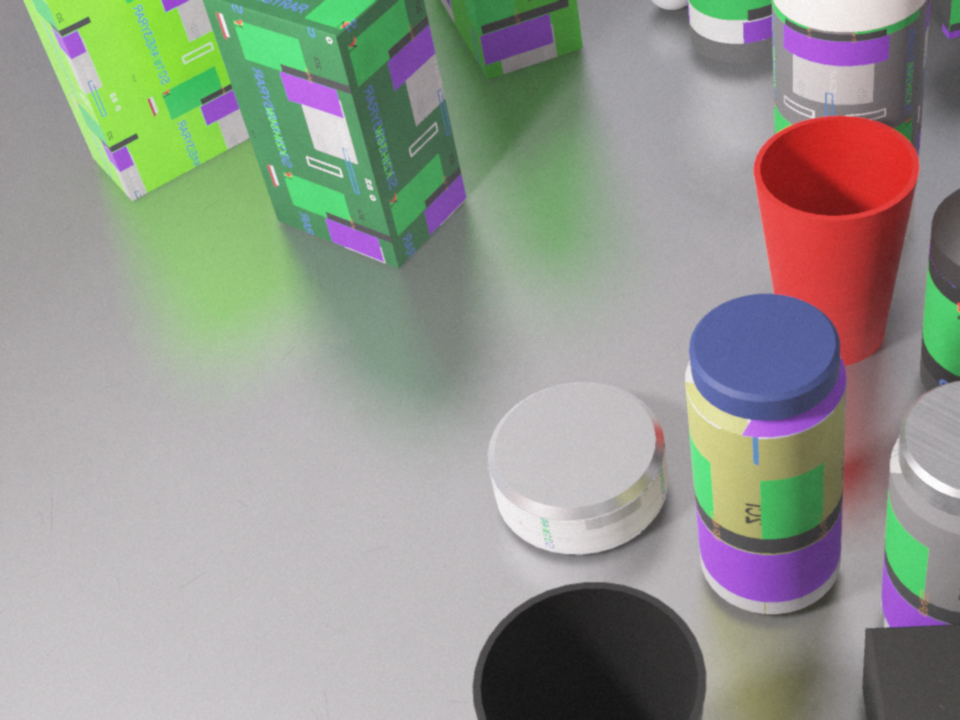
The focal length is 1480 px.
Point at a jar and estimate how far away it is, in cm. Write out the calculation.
Location: (767, 450)
Edge pixels: (692, 460), (843, 447)
Apparent span = √((843 − 692)² + (460 − 447)²) = 152 px
True span ≈ 6.1 cm
Depth = focal length × true span ÷ apparent span = 1480 × 6.1 ÷ 152 = 59.4 cm
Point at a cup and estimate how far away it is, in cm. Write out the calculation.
Location: (838, 247)
Edge pixels: (762, 222), (901, 251)
Apparent span = √((901 − 762)² + (251 − 222)²) = 142 px
True span ≈ 6.7 cm
Depth = focal length × true span ÷ apparent span = 1480 × 6.7 ÷ 142 = 69.8 cm
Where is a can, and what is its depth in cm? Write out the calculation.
Location: (579, 468)
Edge pixels: (492, 480), (665, 456)
Apparent span = √((665 − 492)² + (480 − 456)²) = 175 px
True span ≈ 8.2 cm
Depth = focal length × true span ÷ apparent span = 1480 × 8.2 ÷ 175 = 69.3 cm
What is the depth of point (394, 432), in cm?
77.5
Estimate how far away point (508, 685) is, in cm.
56.5
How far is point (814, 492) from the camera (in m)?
0.601
